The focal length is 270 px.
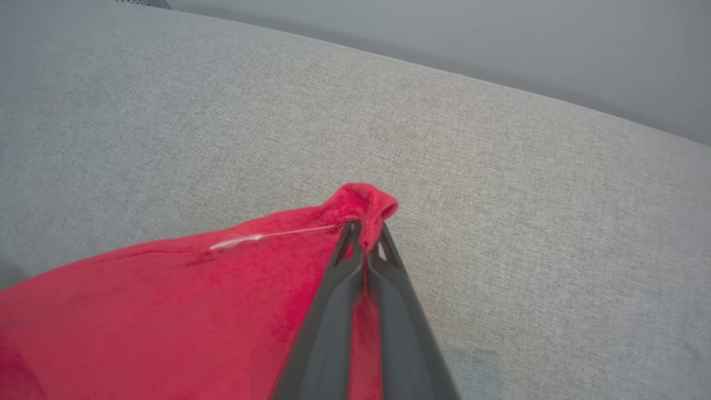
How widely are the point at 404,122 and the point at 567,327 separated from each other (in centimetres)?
18.7

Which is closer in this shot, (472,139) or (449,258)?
(449,258)

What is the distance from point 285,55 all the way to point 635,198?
321mm

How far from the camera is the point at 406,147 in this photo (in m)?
0.219

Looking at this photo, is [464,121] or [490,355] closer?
[490,355]

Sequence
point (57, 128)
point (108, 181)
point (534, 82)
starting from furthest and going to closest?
point (534, 82) → point (57, 128) → point (108, 181)

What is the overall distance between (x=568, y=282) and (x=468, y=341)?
0.082 m

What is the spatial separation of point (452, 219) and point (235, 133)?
18.8 centimetres

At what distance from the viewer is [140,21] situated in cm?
28.6

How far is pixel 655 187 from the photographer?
0.205 m

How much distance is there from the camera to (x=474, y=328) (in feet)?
0.579

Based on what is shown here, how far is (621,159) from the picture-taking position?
0.703 ft

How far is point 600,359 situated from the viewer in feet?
0.553

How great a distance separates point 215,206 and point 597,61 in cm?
46.0

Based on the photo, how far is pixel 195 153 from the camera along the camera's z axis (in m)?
0.223

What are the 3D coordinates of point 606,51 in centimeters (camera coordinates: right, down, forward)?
(30.0, -17.5, 30.9)

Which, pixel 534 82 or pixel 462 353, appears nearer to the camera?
pixel 462 353

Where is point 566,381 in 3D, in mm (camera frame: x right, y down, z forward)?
(134, 116, 166)

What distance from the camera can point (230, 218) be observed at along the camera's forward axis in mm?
204

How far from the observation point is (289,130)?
0.227 m

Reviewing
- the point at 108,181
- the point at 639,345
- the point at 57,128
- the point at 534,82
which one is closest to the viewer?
the point at 639,345

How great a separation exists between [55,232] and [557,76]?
582 mm

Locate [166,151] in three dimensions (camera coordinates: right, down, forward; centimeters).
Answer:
(-15.8, -3.9, 22.5)
